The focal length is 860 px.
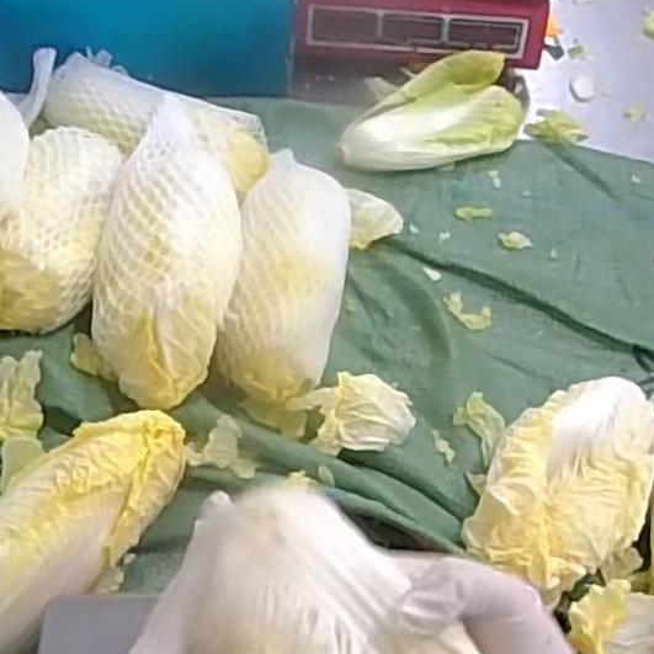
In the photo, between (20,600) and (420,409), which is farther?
(420,409)

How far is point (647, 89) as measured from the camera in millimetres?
1056

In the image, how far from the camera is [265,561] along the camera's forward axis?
36.4 centimetres

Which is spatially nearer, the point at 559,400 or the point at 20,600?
the point at 20,600

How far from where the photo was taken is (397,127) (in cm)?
91.0

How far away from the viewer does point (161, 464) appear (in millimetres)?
594

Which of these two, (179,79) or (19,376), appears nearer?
(19,376)

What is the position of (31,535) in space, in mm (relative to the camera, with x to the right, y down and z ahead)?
(-188, 133, 536)

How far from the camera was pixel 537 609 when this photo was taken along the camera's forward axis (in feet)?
1.11

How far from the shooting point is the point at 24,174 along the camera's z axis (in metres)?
0.70

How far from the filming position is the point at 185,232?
691mm

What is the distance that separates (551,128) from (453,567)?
0.74 metres

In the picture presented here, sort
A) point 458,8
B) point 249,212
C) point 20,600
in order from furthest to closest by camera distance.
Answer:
point 458,8
point 249,212
point 20,600

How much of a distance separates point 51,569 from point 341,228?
370mm

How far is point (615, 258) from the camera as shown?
0.85 metres

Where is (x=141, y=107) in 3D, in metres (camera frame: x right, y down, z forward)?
(-0.169, -0.198, 0.787)

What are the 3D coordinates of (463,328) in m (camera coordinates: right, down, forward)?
(0.124, 0.002, 0.780)

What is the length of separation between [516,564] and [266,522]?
24.7cm

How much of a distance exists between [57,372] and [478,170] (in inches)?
19.61

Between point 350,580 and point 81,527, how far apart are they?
25.9 cm

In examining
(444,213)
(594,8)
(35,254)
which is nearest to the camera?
(35,254)

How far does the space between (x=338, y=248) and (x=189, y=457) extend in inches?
8.72

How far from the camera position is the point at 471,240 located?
2.796 ft
